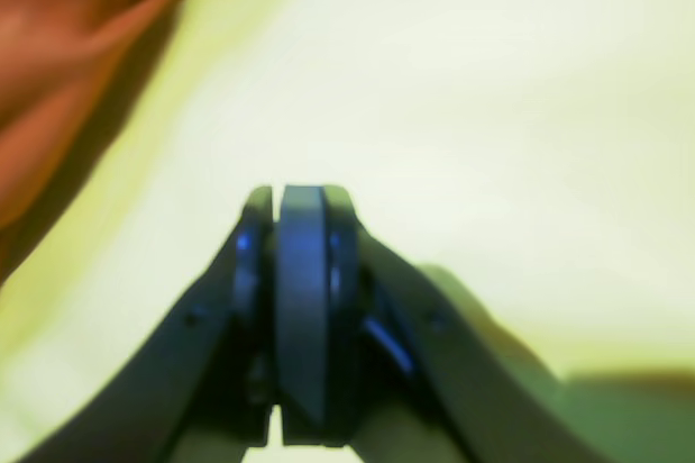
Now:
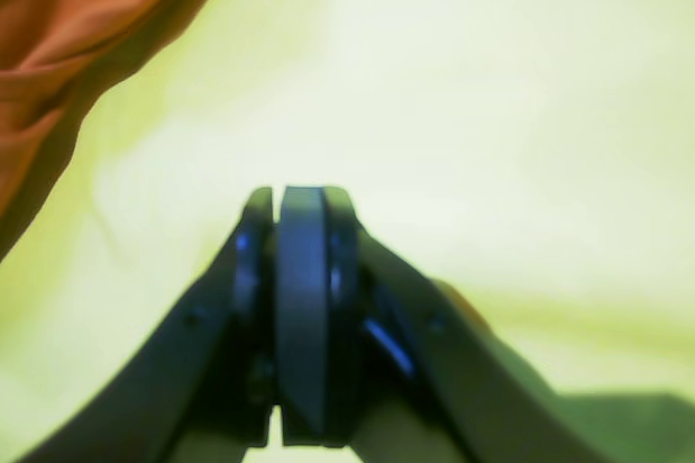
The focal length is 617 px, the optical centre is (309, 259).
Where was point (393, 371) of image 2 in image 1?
on the gripper
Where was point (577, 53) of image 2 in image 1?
out of view
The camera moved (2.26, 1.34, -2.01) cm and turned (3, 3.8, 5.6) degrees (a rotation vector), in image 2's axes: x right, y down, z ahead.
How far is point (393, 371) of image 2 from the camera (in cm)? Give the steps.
In image 1: it moves with the camera, so can't triangulate
Depth by eye ≈ 8.5 cm
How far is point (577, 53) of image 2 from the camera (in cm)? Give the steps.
In image 1: out of view, so can't triangulate
Depth by eye ≈ 18.4 cm
